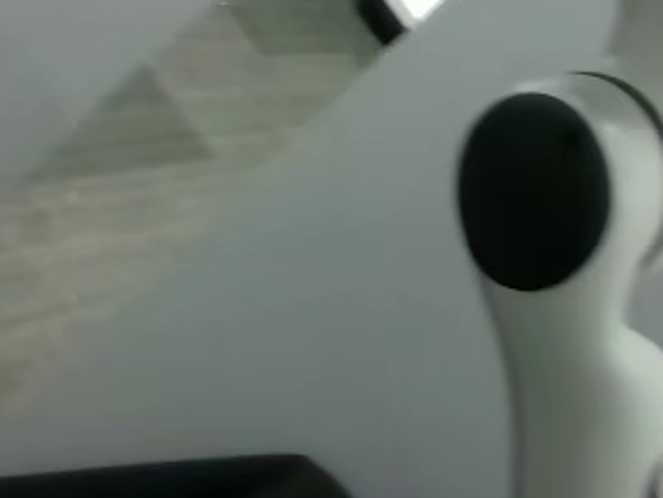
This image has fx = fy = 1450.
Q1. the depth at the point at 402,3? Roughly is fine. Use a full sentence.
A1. The point at 402,3 has a depth from the camera of 192 cm.

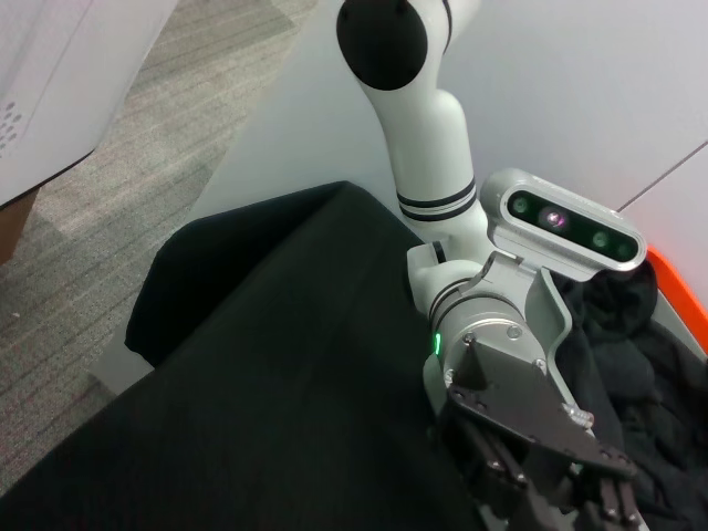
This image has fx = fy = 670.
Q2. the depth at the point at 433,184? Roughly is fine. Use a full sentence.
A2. The point at 433,184 has a depth from the camera of 48 cm.

